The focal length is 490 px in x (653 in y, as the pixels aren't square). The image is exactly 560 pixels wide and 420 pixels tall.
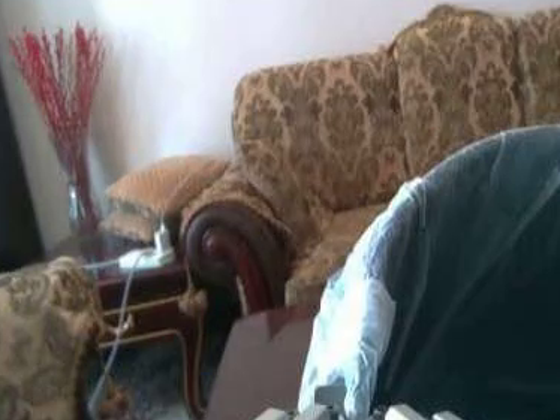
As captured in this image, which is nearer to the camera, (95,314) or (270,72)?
(95,314)

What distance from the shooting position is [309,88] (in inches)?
86.12

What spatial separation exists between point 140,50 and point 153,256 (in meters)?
1.031

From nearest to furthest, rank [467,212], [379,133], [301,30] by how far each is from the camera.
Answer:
1. [467,212]
2. [379,133]
3. [301,30]

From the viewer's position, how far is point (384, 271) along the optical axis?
0.843 feet

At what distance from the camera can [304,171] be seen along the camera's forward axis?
2165mm

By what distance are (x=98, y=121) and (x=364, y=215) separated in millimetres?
1452

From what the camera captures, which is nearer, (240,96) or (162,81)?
(240,96)

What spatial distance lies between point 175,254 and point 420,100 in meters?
1.154

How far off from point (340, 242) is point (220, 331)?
0.503 meters

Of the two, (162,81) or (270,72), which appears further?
(162,81)

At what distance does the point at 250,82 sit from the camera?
2.222m

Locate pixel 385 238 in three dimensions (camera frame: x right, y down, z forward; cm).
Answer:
(5.7, 1.1, 25.8)

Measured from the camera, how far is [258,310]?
66.40 inches

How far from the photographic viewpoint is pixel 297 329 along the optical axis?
112.5cm

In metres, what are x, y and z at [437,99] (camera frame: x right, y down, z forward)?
(0.701, -0.370, 2.114)

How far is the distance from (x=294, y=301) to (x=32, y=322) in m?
0.769

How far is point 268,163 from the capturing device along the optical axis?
177.7 centimetres

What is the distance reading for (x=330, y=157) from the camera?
215.9cm

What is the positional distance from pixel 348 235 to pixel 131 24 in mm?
1437

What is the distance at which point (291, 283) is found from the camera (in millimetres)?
1660

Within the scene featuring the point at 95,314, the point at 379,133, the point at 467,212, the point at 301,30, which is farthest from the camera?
the point at 301,30

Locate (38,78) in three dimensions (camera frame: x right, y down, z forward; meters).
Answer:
(-1.106, -0.453, 2.369)
